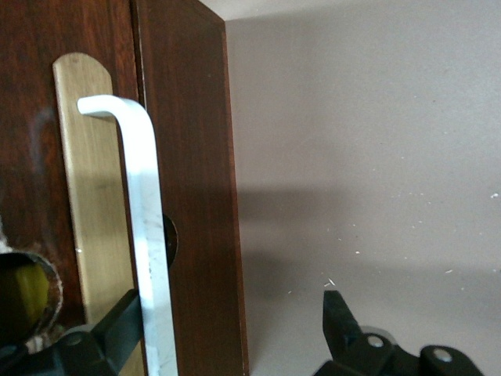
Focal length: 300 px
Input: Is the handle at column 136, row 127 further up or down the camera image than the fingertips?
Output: up
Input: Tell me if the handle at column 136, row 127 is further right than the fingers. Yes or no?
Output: no
